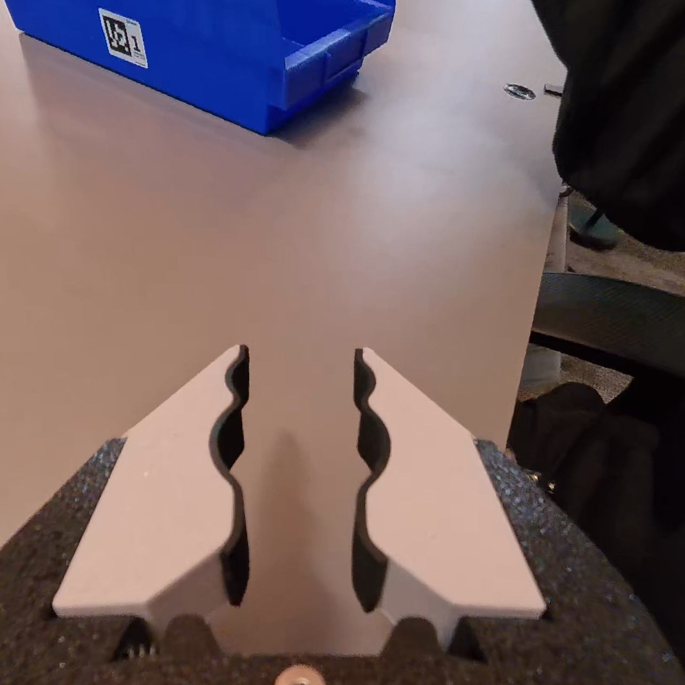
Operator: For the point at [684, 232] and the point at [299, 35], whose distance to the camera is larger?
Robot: I'd go with the point at [299, 35].
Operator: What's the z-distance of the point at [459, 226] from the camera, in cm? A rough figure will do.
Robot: The camera is 34 cm from the point at [459, 226].
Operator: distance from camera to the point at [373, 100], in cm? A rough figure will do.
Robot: About 45 cm from the camera.
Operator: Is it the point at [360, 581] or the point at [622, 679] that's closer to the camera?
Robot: Looks like the point at [622, 679].
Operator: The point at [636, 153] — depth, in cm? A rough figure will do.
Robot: Its depth is about 31 cm.
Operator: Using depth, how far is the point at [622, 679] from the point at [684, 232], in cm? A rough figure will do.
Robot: Close to 34 cm.
